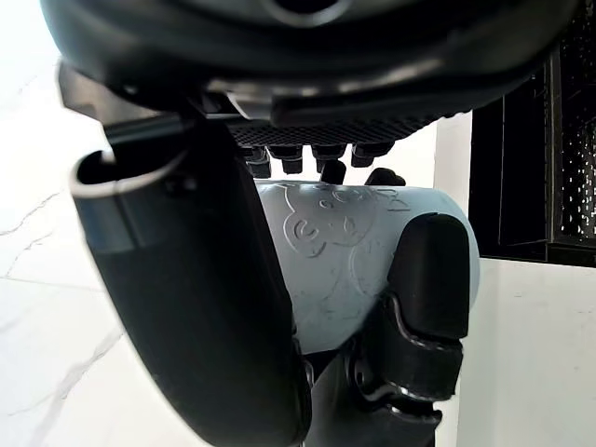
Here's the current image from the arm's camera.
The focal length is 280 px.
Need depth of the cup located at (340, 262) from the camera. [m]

0.105 metres.

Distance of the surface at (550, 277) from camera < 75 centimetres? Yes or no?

Yes.

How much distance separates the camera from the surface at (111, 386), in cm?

37.3 centimetres.

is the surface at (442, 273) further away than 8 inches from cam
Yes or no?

No.

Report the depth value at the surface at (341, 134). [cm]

8.1 centimetres.

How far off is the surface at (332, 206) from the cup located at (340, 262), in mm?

22 millimetres.

